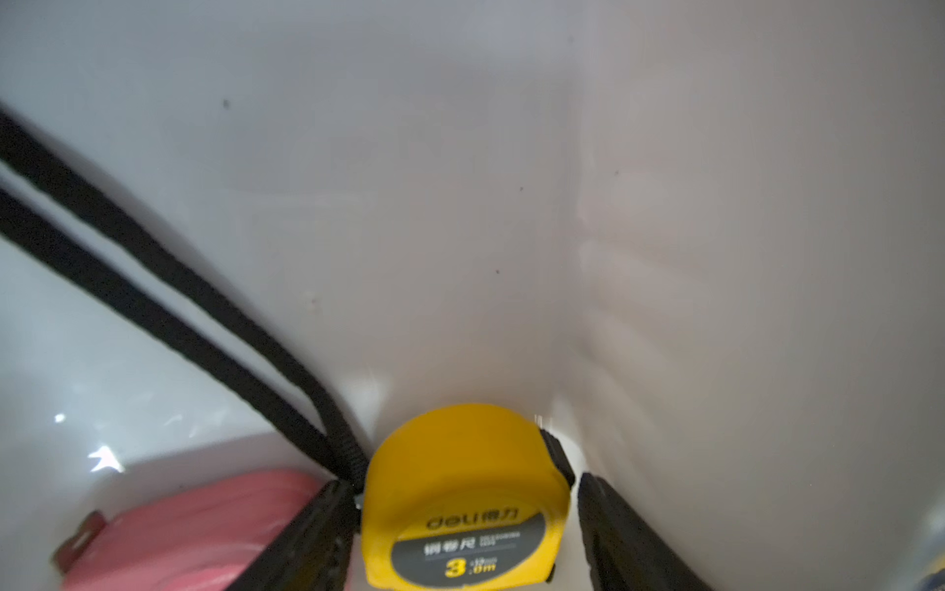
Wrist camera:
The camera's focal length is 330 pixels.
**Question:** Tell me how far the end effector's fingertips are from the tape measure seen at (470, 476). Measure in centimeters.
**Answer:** Close to 2.3cm.

